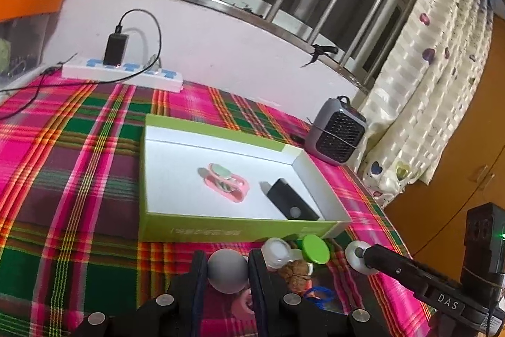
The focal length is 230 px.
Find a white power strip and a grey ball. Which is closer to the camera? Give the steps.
White power strip: pixel (122, 73), depth ≈ 34.9 cm
Grey ball: pixel (228, 276), depth ≈ 11.6 cm
Compare the depths: 11.6 < 34.9
Closer to the camera: grey ball
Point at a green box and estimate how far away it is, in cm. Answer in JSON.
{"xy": [227, 232], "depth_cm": 18.7}
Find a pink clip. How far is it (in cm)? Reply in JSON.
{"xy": [227, 182], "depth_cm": 23.1}
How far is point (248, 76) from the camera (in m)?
0.532
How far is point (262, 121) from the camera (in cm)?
47.6
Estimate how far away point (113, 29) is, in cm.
36.1
